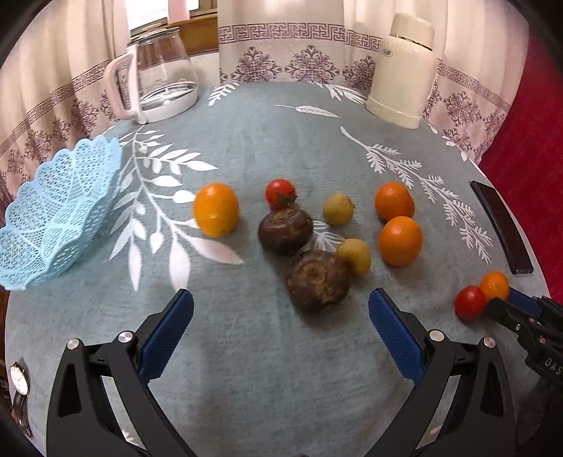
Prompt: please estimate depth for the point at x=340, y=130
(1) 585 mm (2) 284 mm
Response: 2

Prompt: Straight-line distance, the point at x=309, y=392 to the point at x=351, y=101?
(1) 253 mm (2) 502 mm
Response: 2

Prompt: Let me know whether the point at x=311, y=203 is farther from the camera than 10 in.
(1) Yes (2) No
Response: 2

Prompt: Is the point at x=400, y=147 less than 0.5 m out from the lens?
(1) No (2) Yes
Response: 2

